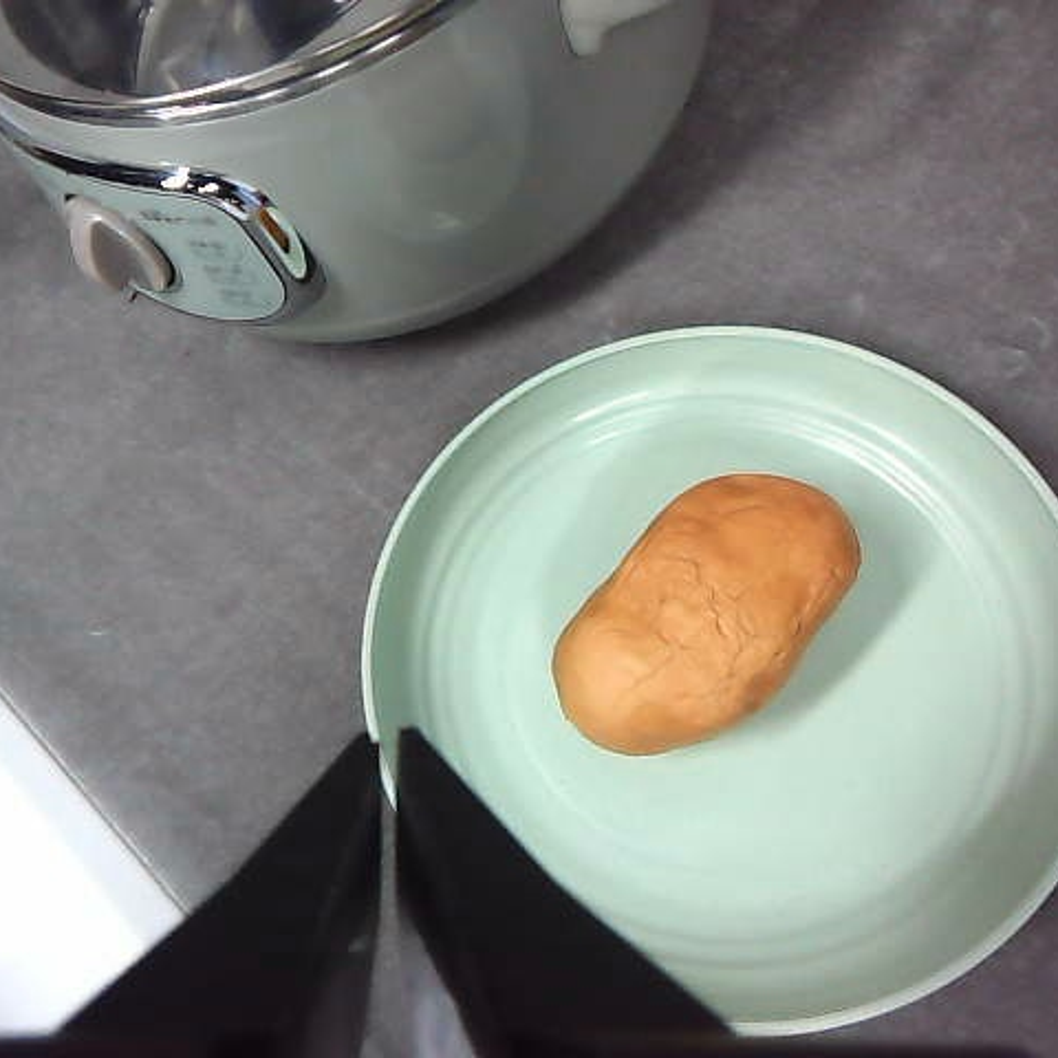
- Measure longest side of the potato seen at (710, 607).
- Estimated 0.088 m.
